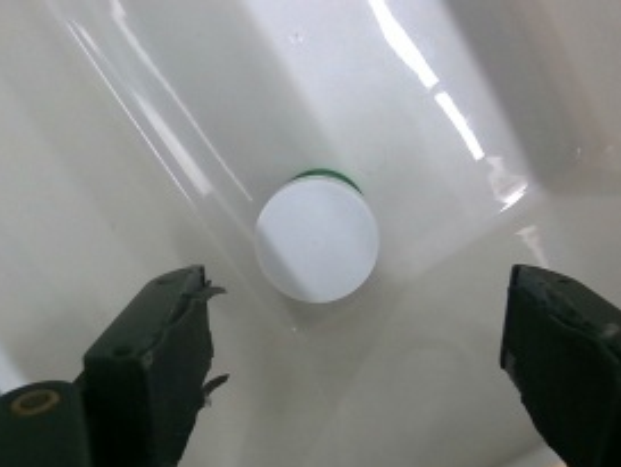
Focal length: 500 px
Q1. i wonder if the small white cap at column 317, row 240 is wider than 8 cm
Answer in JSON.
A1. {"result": false}

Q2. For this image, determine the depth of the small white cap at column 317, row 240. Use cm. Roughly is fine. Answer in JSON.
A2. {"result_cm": 16}

